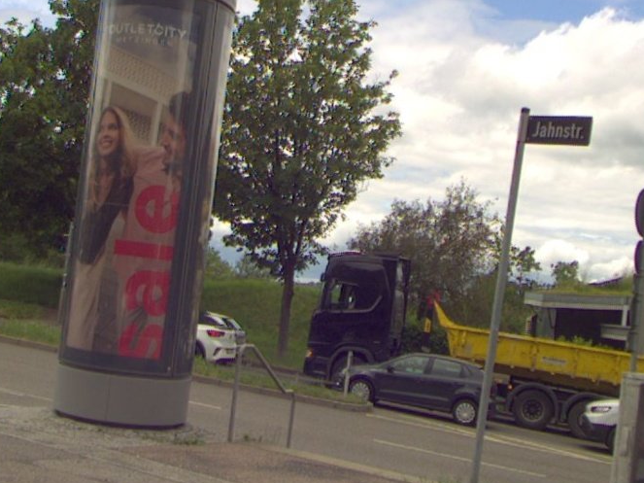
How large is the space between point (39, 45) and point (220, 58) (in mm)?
27678

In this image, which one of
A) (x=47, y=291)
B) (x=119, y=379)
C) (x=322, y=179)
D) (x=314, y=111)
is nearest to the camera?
(x=119, y=379)

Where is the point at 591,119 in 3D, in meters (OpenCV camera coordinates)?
(1.86, -0.82, 6.89)

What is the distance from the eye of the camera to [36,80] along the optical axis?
37.1 m

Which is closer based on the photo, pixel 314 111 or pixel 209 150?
pixel 209 150

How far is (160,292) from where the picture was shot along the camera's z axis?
964 cm

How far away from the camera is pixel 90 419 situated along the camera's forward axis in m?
9.48

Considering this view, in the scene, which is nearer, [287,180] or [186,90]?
[186,90]

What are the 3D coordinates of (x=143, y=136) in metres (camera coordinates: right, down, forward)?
(-1.81, -1.01, 9.63)

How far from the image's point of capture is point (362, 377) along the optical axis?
23.0m

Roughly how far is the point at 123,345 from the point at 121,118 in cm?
221

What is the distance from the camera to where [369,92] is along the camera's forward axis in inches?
1090

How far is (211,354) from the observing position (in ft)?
78.3

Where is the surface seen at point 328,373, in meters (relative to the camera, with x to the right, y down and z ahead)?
(0.14, 3.46, 25.93)

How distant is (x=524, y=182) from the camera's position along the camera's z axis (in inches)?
282

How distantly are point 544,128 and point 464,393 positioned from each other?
15706 mm

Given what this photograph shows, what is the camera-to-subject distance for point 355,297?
1036 inches

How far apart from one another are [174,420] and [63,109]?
27.2 meters

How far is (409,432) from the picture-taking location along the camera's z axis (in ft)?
62.5

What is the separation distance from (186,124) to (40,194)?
1149 inches

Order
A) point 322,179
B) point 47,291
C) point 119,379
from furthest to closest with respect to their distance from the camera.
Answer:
point 47,291 > point 322,179 > point 119,379

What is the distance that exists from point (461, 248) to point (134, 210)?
1109 inches

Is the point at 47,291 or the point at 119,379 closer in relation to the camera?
the point at 119,379
